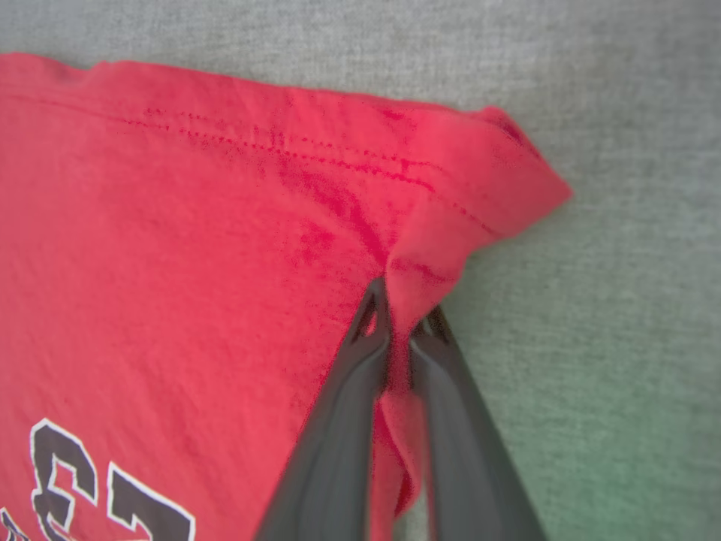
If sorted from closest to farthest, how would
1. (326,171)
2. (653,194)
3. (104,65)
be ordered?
(653,194)
(326,171)
(104,65)

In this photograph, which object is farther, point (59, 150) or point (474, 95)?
point (59, 150)

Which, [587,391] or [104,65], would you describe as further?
[104,65]

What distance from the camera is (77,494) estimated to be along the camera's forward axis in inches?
6.46

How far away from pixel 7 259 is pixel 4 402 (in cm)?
7.2

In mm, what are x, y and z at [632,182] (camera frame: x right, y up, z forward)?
(61, 20, 76)

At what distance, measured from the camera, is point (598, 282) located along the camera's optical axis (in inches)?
3.17

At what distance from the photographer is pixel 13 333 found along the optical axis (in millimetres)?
167

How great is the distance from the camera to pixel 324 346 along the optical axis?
0.105 meters

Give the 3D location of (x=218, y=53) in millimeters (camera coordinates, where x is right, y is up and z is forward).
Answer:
(-43, 65, 112)

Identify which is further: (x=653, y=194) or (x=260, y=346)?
(x=260, y=346)

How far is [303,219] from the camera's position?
0.338 ft

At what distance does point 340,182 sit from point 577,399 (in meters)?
0.081

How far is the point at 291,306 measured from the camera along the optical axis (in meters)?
0.108

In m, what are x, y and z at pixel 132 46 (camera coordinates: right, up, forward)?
(-0.075, 0.074, 0.123)

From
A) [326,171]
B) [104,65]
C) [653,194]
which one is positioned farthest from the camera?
[104,65]

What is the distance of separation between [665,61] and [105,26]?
0.168m

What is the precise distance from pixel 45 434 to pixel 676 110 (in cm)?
25.2

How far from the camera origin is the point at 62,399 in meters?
0.157

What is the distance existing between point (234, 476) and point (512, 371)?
0.095m

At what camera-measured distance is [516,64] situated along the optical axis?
8.2cm

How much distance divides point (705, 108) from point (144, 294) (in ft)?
0.543

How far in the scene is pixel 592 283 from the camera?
8.1cm
